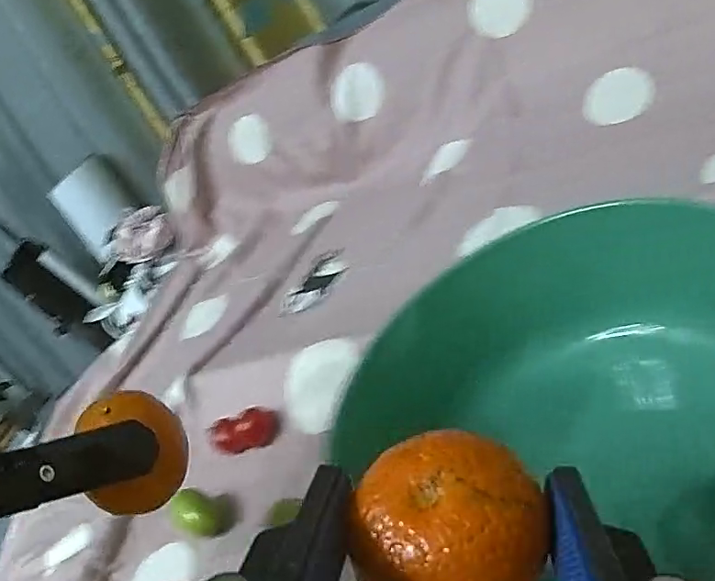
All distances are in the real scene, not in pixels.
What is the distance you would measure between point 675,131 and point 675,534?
0.348m

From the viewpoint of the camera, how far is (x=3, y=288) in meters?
1.924

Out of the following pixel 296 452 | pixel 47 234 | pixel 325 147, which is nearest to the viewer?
pixel 296 452

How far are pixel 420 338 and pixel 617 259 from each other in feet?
0.352

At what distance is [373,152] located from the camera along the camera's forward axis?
0.690 meters

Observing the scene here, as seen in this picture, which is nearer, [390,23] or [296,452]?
[296,452]

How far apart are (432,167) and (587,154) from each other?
198 millimetres

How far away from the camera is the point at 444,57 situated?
60.3cm

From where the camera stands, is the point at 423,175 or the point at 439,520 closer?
the point at 439,520

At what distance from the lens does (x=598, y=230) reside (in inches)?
10.19

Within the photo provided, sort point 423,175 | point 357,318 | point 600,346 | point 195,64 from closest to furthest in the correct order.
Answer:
point 600,346, point 357,318, point 423,175, point 195,64

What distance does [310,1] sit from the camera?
1063mm

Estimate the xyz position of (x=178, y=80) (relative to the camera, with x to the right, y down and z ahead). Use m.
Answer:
(-0.403, -0.458, 1.133)

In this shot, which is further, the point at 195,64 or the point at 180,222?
the point at 195,64

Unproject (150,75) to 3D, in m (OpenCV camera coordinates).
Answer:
(-0.481, -0.484, 1.151)

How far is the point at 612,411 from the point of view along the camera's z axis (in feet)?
0.819

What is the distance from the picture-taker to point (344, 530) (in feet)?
0.343

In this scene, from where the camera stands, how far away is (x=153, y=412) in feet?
0.604

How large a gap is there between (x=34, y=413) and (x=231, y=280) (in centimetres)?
214.0

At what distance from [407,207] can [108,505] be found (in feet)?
1.494

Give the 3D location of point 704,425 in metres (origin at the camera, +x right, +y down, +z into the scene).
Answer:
(0.154, 0.059, 0.212)

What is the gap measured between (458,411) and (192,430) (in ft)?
0.891

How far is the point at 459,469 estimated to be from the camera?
0.335 feet
